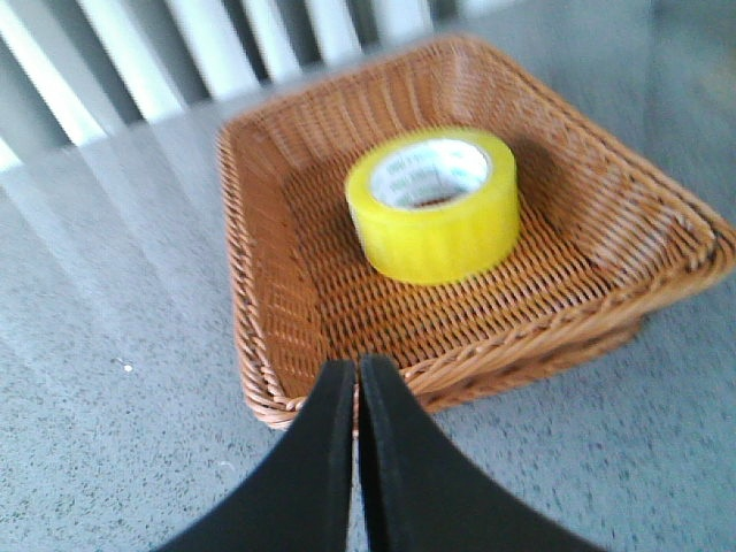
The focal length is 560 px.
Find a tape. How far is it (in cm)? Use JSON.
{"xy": [438, 177], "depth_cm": 41.6}
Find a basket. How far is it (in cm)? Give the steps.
Location: (639, 246)
Edge pixels: (235, 303), (635, 155)
Size in pixels = √((635 - 235)² + (303 - 155)²) = 427 px
Actual size ≈ 23.8 cm
Depth = focal length · actual size / size in pixels = 560 · 23.8 / 427 = 31.2 cm
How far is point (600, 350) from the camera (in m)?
0.299
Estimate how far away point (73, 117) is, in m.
0.686
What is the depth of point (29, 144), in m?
0.703
